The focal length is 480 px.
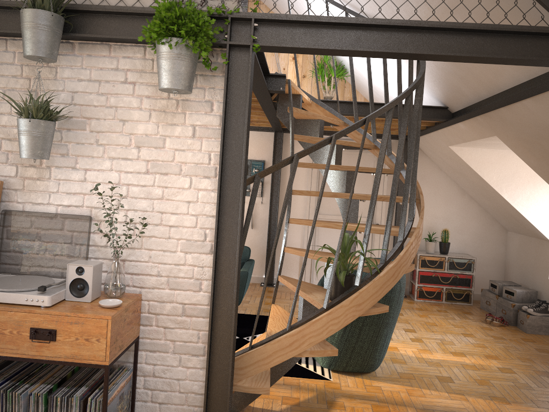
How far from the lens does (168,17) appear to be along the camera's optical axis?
2341 mm

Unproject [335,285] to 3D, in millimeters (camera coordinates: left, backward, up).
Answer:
(-391, -3056, -639)

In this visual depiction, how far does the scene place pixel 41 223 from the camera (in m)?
2.68

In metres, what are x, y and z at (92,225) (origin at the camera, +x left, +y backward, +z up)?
(1.03, -2.68, -0.22)

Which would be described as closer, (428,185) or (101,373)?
(101,373)

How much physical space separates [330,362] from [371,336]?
43 centimetres

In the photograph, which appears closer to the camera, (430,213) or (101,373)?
(101,373)

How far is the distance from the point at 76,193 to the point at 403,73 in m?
3.68

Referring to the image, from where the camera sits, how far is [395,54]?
2525 mm

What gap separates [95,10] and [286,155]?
4937mm

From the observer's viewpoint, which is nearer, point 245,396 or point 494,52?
point 494,52

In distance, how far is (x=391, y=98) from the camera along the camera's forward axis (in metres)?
6.20

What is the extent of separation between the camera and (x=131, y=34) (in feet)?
8.56

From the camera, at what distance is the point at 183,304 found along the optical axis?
8.72ft

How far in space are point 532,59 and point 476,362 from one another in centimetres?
326

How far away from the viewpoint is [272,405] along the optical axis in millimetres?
3461

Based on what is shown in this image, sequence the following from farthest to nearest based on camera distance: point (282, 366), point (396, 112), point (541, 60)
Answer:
point (396, 112) → point (282, 366) → point (541, 60)

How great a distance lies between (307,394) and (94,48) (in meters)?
2.88

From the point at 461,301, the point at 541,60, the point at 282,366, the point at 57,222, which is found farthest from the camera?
the point at 461,301

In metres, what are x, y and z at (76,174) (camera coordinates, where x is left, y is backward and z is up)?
(1.12, -2.68, 0.07)

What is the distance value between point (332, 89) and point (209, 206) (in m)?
4.44

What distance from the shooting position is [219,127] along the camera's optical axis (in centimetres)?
263

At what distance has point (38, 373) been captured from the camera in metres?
2.47
